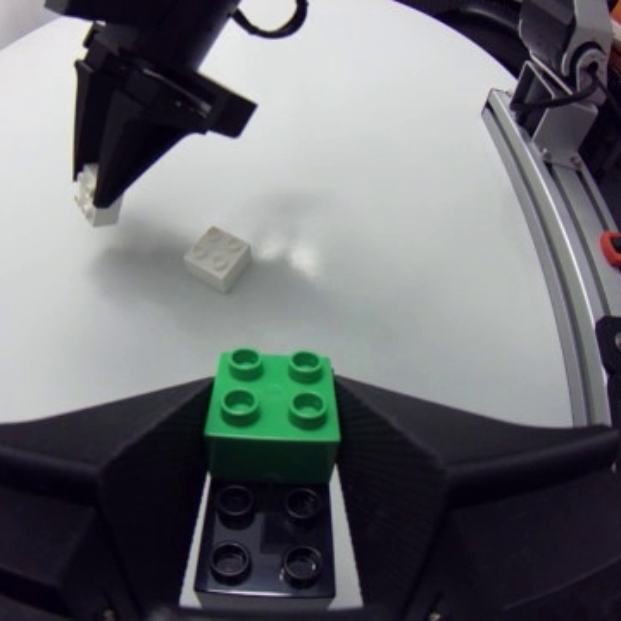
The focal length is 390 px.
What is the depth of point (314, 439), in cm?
8.0
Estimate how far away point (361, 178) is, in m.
0.31
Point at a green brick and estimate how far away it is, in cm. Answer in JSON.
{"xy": [271, 430], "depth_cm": 8.2}
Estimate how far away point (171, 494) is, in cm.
6.2
